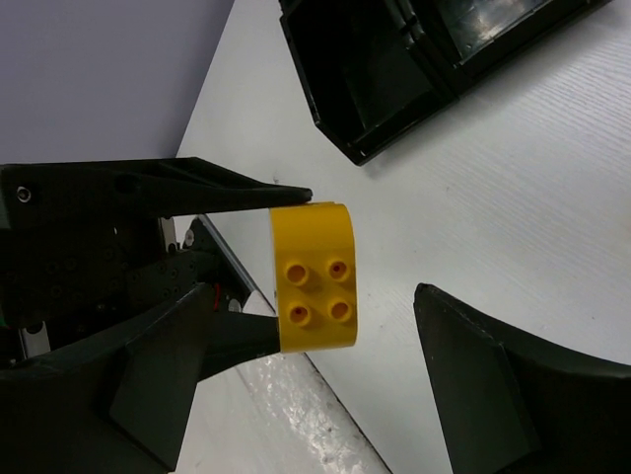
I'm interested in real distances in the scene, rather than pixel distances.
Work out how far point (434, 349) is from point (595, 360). about 0.053m
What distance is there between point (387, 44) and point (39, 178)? about 0.383m
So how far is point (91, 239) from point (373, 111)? about 0.338m
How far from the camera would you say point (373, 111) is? about 0.429m
